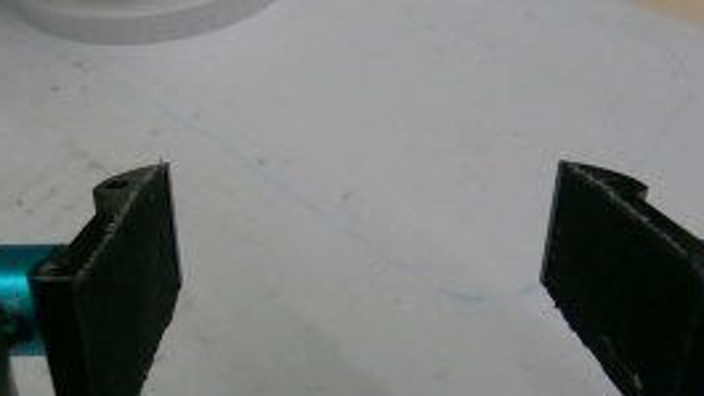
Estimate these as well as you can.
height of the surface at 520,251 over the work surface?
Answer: 0.0cm.
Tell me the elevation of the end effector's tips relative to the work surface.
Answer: 6.5cm.
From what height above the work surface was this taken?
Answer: 15.7cm.
